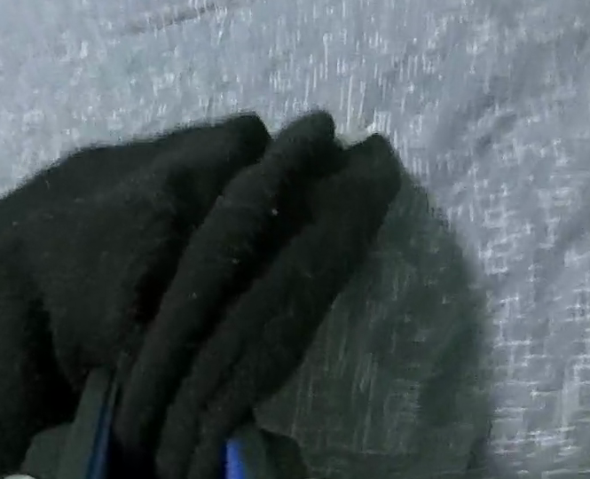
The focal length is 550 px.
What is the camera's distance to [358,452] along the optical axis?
0.25m

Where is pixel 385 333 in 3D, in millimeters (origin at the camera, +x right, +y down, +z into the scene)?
(47, 47, 275)

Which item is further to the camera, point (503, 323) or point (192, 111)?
point (192, 111)

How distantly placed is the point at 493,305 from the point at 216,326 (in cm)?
19.4

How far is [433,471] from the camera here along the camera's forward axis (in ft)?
0.78

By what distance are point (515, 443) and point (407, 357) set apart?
2.79 inches

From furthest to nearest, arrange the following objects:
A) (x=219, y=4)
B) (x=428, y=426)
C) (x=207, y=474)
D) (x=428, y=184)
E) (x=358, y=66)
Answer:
(x=219, y=4)
(x=358, y=66)
(x=428, y=184)
(x=428, y=426)
(x=207, y=474)

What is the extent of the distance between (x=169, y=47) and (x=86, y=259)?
1.143ft

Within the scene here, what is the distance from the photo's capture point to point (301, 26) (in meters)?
0.38

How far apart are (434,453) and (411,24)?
27.0cm

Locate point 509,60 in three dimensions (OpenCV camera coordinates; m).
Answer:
(0.140, -0.110, 0.313)

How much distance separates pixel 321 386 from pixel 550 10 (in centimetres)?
28.4

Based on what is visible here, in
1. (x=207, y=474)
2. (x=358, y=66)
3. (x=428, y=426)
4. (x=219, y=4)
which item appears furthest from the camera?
(x=219, y=4)

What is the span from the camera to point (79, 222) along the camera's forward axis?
0.13 m

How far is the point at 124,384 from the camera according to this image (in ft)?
0.34

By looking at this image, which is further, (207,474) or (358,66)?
(358,66)

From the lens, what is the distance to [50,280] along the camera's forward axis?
0.12 metres

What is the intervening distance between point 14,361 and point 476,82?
0.981 feet

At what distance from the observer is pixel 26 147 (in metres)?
0.43

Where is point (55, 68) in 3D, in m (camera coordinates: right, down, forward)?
(-0.222, -0.166, 0.466)

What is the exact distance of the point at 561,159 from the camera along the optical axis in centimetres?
27.8

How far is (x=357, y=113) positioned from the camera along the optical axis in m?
0.33

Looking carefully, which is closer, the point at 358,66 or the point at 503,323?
the point at 503,323
